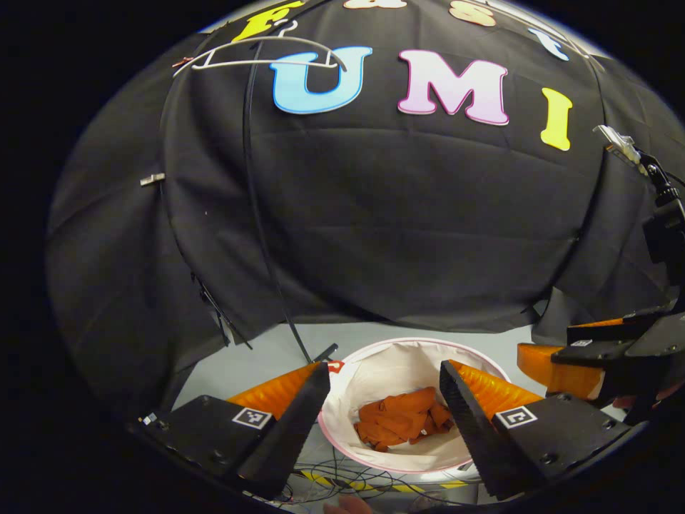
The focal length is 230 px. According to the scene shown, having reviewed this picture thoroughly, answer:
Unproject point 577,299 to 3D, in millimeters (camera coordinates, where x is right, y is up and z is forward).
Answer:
(922, -194, 526)

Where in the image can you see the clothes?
[402,424]

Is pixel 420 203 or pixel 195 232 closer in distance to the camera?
pixel 420 203

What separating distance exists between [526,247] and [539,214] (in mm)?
151

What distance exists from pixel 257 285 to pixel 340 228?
0.534 m

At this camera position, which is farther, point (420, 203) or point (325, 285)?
point (325, 285)

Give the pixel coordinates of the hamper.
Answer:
(477, 357)

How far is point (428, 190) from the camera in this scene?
0.608 meters

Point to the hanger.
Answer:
[262,57]

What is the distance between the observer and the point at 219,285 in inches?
36.97

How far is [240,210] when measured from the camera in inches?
30.34

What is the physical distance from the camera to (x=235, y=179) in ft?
2.279

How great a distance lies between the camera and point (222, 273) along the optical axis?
0.923 m

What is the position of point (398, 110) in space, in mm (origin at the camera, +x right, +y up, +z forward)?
(129, 460, 493)

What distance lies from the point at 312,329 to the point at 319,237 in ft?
2.218

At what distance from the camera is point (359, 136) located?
0.556 meters

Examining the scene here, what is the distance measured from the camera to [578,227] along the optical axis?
0.517 meters

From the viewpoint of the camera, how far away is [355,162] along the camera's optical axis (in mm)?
603

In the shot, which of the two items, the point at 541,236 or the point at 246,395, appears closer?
the point at 246,395

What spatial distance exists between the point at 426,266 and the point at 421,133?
19.88 inches
